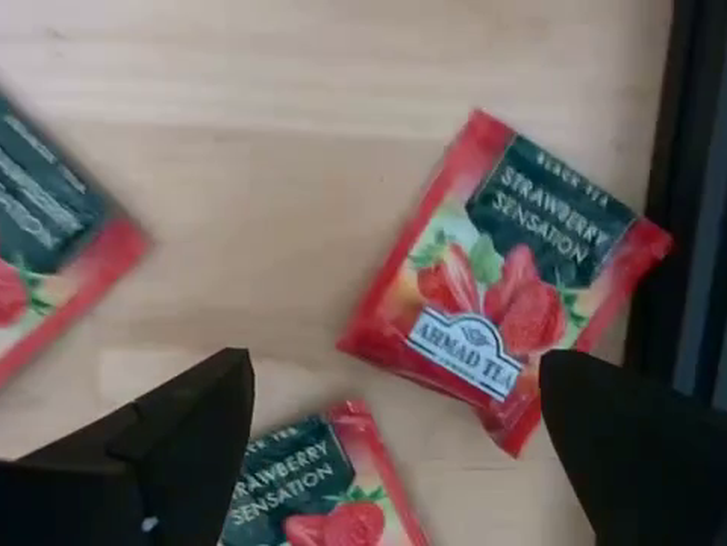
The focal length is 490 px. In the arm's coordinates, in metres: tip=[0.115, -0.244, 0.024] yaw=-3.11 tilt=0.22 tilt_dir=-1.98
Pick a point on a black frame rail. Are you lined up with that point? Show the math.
Black frame rail: at (724, 197)
Spot straight below the gripper: (376, 323)
Offset right in the picture: about 0.091 m
Offset up in the picture: about 0.036 m
Picture right, in the arm's axes = (cos(yaw), sin(yaw)) = (cos(-3.11), sin(-3.11)) = (-1.000, -0.032)
Picture up, in the arm's axes = (-sin(yaw), cos(yaw)) = (0.032, -1.000)
Move = offset right * picture right + offset up * picture up = 0.091 * (-1.000, -0.032) + 0.036 * (0.032, -1.000) = (-0.090, -0.039) m
New position = tip + move = (0.115, -0.244) + (-0.090, -0.039) = (0.025, -0.283) m
Length of the move = sqrt((-0.090)^2 + (-0.039)^2) = 0.098 m
Lined up (within 0.02 m)? 0.098 >= 0.02, so no
